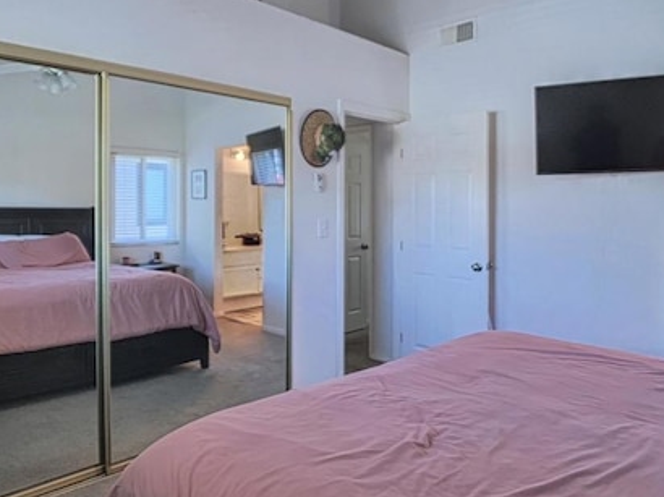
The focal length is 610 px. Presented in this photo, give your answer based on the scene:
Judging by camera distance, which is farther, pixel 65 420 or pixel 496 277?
pixel 496 277

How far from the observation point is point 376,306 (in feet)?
17.3

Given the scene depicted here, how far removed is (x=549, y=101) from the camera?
4.05 metres

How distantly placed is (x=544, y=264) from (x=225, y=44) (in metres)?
2.58

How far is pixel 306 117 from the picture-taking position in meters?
4.09

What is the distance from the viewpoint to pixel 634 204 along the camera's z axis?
151 inches

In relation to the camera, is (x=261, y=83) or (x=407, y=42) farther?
(x=407, y=42)

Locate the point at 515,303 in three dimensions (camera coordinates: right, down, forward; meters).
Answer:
(1.32, 0.39, 4.41)

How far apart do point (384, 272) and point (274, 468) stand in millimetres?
3815

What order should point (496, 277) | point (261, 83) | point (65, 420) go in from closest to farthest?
point (65, 420) → point (261, 83) → point (496, 277)

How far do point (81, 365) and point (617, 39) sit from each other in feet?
12.1

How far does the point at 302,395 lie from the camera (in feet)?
6.31

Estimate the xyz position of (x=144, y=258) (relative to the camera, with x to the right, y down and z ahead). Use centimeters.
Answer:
(-104, 5, 337)

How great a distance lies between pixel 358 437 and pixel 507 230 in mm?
3145

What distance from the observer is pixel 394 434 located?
1.63 m

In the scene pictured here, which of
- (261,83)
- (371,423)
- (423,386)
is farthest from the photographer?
(261,83)

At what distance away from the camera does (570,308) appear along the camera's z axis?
163 inches

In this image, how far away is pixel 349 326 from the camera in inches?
242

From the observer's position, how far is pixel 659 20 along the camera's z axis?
3647mm

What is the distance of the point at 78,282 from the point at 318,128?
1900mm

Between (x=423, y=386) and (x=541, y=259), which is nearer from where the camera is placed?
(x=423, y=386)

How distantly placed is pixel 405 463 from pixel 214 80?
2659 millimetres

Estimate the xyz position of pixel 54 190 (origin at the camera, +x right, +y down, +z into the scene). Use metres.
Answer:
(-1.36, -0.29, 2.94)
